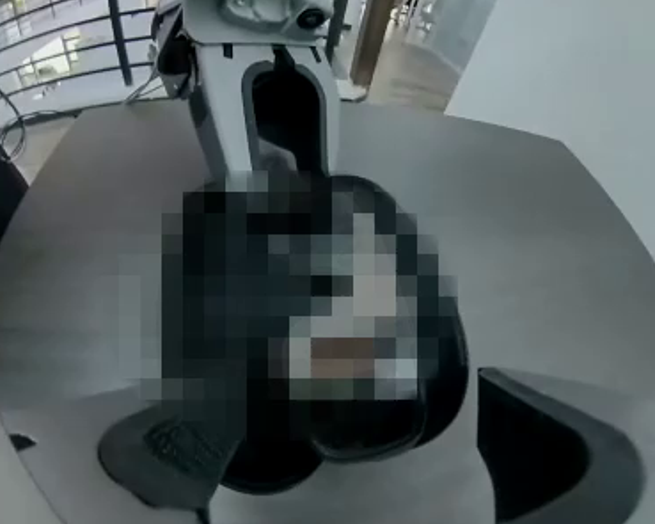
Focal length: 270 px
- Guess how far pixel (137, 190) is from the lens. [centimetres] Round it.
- 18 centimetres
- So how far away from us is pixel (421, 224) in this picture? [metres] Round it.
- 0.21 metres
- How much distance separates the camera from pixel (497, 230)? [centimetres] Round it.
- 22 centimetres
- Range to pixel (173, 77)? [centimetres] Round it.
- 16 centimetres
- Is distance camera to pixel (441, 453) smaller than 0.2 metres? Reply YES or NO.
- YES
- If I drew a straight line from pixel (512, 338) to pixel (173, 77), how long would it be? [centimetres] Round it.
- 31 centimetres
